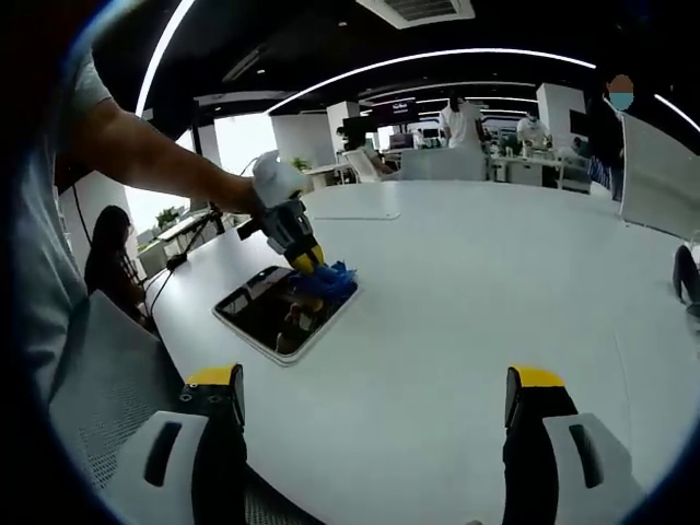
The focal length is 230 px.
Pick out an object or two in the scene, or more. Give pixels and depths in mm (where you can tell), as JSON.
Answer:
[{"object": "big round white table", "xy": [470, 284], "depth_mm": 296}, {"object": "white-framed mirror", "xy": [270, 312]}, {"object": "cloth", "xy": [328, 280], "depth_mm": 333}]

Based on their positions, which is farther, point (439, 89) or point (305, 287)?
point (439, 89)

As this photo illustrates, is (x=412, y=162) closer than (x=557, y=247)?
No

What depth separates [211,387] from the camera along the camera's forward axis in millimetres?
75

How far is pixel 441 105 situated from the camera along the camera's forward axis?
13.462ft

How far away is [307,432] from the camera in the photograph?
15.0 cm

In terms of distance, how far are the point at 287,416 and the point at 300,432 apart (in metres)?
0.022

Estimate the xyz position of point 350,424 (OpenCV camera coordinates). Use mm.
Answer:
(-7, 128, 155)

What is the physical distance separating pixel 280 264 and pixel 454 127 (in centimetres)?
224.3

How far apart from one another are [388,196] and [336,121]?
4599mm

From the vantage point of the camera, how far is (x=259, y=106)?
133.70 inches

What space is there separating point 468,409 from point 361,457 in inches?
3.66

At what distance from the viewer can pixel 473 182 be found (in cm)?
99.3

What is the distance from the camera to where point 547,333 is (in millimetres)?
187

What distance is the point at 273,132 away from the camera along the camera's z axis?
3.900 meters

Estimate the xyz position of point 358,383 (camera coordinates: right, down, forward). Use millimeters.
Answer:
(-1, 106, 192)

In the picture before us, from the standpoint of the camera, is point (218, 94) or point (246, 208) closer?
point (246, 208)

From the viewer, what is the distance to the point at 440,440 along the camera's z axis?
12.9cm
